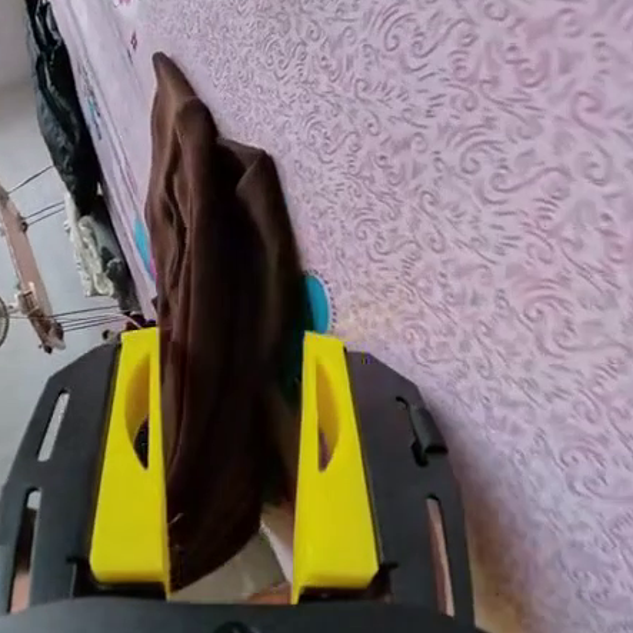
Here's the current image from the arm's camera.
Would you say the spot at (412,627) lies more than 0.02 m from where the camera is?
yep
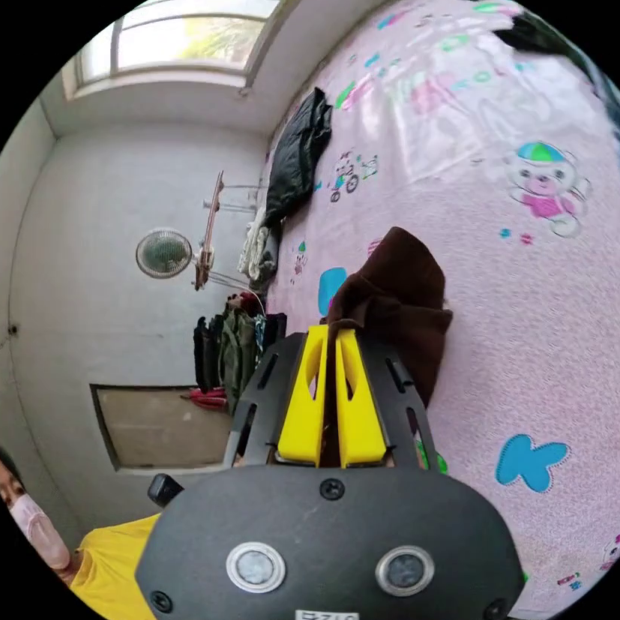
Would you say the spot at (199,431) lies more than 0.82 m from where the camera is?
yep
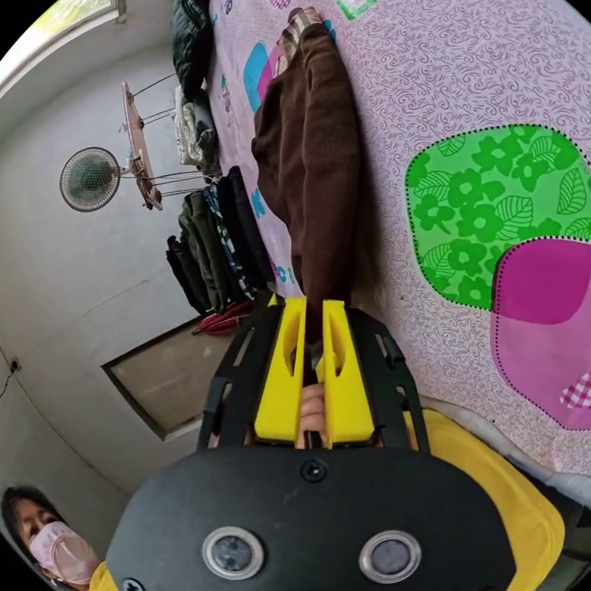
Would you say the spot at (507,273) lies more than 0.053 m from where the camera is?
yep
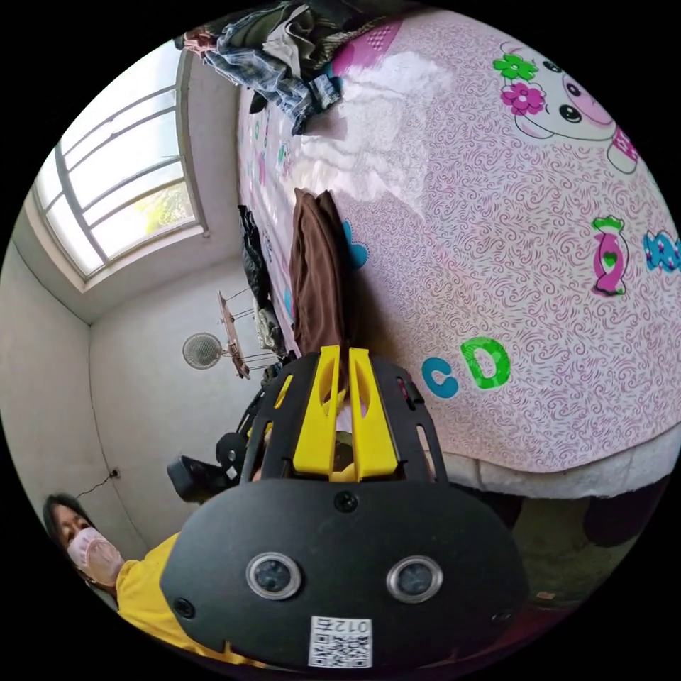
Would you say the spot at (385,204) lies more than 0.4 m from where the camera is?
nope
